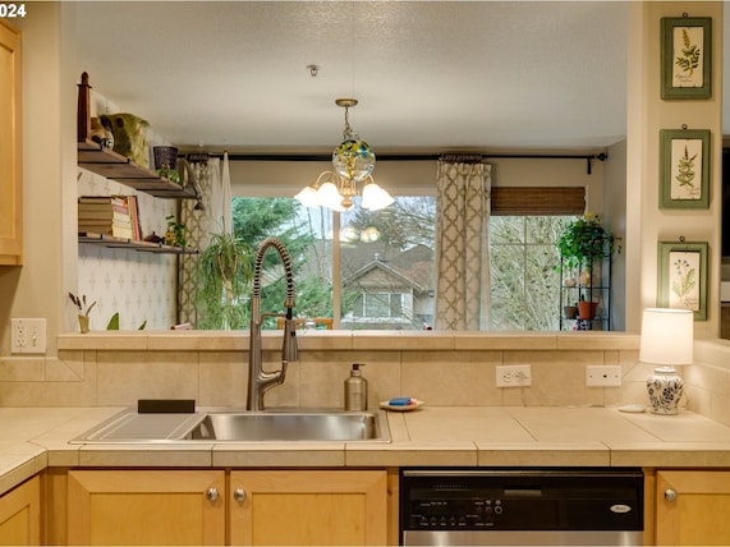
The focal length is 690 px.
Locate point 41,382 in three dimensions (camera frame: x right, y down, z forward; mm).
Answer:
(-1059, 358, 2269)

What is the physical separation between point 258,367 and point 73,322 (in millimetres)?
704

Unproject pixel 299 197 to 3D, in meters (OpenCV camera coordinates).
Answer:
(-0.39, -0.46, 4.17)

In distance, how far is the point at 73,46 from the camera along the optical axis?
2437 mm

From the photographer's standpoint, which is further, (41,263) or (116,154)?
(116,154)

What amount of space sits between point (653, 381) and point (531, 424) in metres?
0.46

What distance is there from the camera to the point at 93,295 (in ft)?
14.6

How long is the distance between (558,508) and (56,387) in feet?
5.28

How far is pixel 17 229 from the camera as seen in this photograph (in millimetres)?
2229

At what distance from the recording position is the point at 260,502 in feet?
5.73

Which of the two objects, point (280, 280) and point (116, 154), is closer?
point (116, 154)

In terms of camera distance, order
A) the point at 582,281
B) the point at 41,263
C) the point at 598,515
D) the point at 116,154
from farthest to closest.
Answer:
the point at 582,281 → the point at 116,154 → the point at 41,263 → the point at 598,515

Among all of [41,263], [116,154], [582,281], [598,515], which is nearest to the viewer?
[598,515]

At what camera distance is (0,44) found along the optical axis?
2.12 meters

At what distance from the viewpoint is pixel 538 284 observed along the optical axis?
21.5 feet

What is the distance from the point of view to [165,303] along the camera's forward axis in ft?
19.9

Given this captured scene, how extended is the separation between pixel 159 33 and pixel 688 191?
98.9 inches

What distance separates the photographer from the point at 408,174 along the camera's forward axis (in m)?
6.43

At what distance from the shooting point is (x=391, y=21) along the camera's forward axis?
3180 mm

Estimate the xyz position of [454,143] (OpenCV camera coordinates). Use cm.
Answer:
(81, -117, 619)

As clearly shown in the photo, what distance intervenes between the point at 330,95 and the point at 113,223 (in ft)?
5.40

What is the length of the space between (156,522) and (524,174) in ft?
17.5

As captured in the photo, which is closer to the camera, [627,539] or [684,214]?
[627,539]
